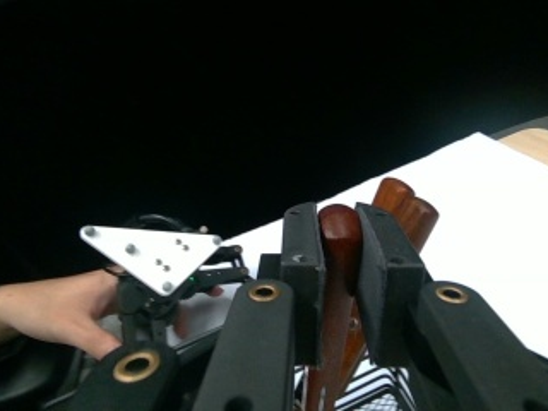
Q1. Can you tell if the surface at x=252, y=151 is more than 2 m away from the camera? Yes or no?
A1. no

Q2. Tell me how far into the scene the surface at x=420, y=113 sits, measured from the camera. I need it in m. Leave out the unit.
A2. 1.104

Q3. Please determine how far apart the surface at x=355, y=278 and the surface at x=141, y=213 are. I need it in m. Leave out the unit.
A3. 1.007

Q4. Which is at a greater distance from the camera, the surface at x=536, y=346 or the surface at x=393, y=76?
A4. surface at x=393, y=76

